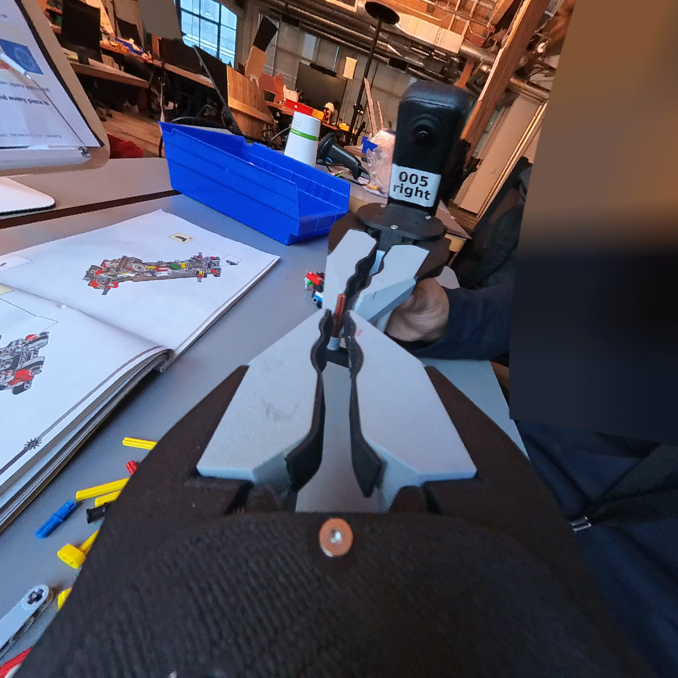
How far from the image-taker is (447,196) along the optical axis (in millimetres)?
2379

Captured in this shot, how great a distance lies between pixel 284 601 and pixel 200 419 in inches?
1.89

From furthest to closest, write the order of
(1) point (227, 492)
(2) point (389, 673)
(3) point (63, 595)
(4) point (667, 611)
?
(4) point (667, 611)
(3) point (63, 595)
(1) point (227, 492)
(2) point (389, 673)

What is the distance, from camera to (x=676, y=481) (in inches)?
8.32

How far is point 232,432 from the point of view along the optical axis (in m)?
0.073

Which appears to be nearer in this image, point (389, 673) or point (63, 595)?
point (389, 673)

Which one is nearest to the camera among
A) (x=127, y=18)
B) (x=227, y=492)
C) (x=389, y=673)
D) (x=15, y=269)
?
(x=389, y=673)

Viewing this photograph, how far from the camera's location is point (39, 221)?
1.069ft

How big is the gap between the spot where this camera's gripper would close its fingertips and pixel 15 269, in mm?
305

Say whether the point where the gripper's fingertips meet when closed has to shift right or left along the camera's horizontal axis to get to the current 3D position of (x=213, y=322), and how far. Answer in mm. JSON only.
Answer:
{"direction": "left", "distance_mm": 124}

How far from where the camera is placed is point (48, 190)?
1.279 feet

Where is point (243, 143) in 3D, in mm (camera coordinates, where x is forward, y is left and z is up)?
(642, 216, 441)

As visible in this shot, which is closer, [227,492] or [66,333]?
[227,492]

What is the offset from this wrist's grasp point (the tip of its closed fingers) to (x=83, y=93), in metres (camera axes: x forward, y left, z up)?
(0.206, 0.321, 0.294)

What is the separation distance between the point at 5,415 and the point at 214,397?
15.6cm

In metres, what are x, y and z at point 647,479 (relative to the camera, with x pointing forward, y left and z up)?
(0.220, -0.238, -0.108)

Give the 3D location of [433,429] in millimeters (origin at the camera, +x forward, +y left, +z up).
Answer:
(74, -24, -24)

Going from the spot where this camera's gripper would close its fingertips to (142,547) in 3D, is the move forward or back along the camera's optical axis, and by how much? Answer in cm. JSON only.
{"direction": "back", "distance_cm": 10.0}

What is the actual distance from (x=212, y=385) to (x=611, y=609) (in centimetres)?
35.0

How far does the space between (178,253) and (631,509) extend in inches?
20.10

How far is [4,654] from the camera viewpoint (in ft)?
0.348

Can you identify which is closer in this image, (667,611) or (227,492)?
(227,492)

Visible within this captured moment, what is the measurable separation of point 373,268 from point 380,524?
7.93 inches

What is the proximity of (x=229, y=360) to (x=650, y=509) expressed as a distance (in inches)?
13.64

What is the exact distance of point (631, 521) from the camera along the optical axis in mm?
217

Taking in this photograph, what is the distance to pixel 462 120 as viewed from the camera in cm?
18.3

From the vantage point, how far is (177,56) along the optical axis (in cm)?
276.6
